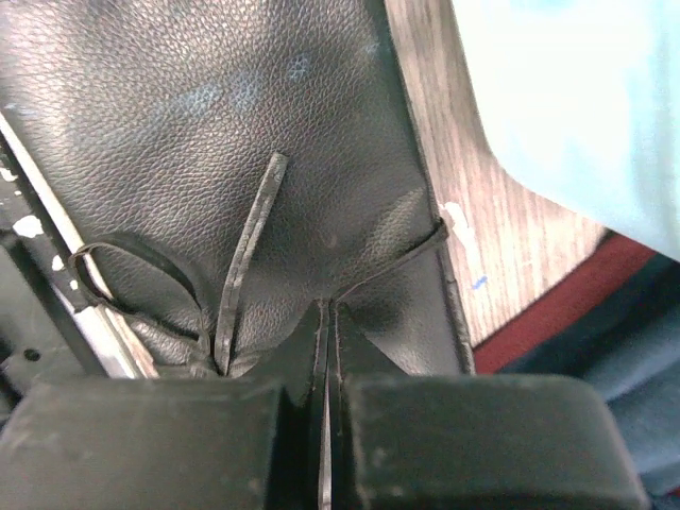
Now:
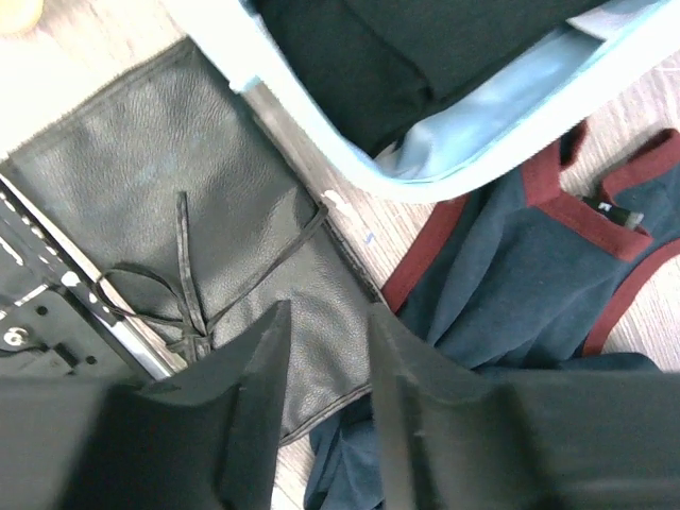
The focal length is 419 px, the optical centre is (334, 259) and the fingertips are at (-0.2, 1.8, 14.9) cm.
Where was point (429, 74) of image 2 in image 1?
out of view
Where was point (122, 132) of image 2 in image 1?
[180, 13]
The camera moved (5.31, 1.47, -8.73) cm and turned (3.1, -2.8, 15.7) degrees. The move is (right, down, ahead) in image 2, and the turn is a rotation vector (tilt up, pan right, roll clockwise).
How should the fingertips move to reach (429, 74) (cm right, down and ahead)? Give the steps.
Same point in image 1: out of view, so can't triangulate
Depth by eye ≈ 16.8 cm
Right of the camera = (x - centre x) * depth / focal length = (429 - 334) * 16.8 / 419 = 3.8 cm
Down from the camera = (y - centre y) * depth / focal length = (74 - 259) * 16.8 / 419 = -7.4 cm
Offset = (right, down, depth) - fingertips = (3.8, -7.4, 16.8) - (-0.2, 1.8, 14.9) = (4.0, -9.2, 1.9) cm
Between the fingers? no
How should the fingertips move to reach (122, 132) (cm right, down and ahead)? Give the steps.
Same point in image 1: (180, 13)
Lens distortion: small
Corrected for the turn = (180, 13) rotated by (-3.1, 2.8, -15.7) degrees = (152, 92)
Shift in y = 92 - 132 = -40 px
Pixels from centre = 92 - 259 = -167 px
Depth = (focal length * move down - pixels from centre * move ahead) / shift = (419 * 1.47 - (-167) * (-8.73)) / (-40) = (615.93 - 1457.91) / (-40) = -841.98 / (-40) = 21.0 cm
Right of the camera ≈ -10.7 cm
Down from the camera ≈ -6.5 cm
Offset = (right, down, depth) - fingertips = (-10.7, -6.5, 21.0) - (-0.2, 1.8, 14.9) = (-10.5, -8.3, 6.1) cm
Between the fingers? no
